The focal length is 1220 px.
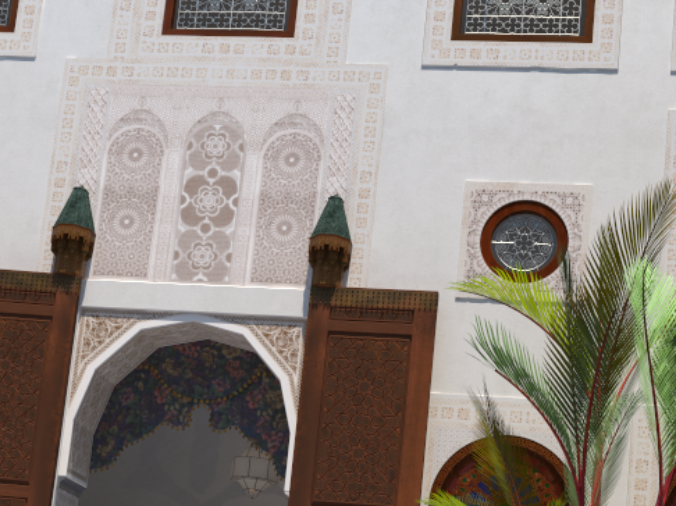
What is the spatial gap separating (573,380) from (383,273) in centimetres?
160

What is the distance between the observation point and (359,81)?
19.6 feet

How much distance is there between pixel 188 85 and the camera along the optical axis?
20.0 feet

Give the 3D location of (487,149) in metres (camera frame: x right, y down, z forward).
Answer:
(0.68, -0.46, 5.75)

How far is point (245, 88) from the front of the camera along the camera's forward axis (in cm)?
605

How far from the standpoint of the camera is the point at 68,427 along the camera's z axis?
5.55 m

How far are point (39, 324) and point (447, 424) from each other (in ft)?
6.31

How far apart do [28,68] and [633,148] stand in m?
2.91

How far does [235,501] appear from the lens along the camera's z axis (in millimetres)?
7671

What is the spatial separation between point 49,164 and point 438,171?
1.85 m

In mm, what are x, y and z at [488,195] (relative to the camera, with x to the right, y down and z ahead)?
(680, -251, 5661)

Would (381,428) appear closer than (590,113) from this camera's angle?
Yes

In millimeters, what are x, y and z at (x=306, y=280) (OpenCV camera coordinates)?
(-142, 125, 5645)

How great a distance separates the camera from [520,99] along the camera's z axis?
5.82 metres

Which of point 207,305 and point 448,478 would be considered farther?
point 207,305

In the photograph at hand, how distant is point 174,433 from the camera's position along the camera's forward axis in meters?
7.91

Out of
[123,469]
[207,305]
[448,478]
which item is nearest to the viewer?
[448,478]

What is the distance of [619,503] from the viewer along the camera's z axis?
505 centimetres

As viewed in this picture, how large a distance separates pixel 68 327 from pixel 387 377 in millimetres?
1489

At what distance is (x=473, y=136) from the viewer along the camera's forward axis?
578 cm

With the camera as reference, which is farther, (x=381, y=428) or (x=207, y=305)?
(x=207, y=305)

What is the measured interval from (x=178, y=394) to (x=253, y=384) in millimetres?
362

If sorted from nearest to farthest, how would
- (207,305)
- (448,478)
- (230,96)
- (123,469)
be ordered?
(448,478) < (207,305) < (230,96) < (123,469)
